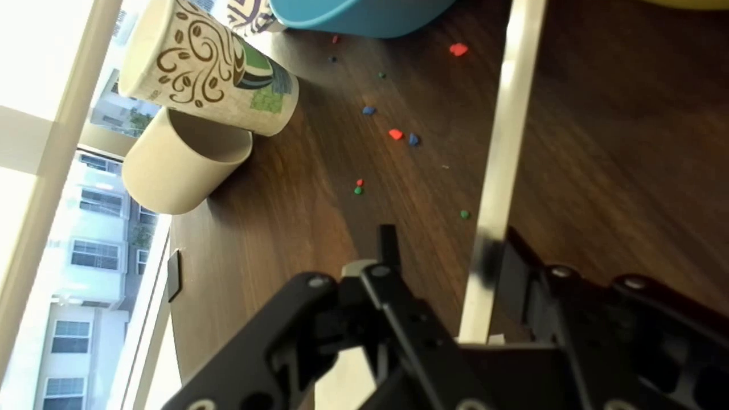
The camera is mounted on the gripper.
[INFO] distance between the surface at (x=528, y=35) and the surface at (x=561, y=42): 72 millimetres.
[INFO] depth offset the surface at (x=528, y=35) relative to the surface at (x=693, y=376): 31 millimetres.
[INFO] est. distance the surface at (x=693, y=376) to the surface at (x=711, y=147): 82 millimetres.
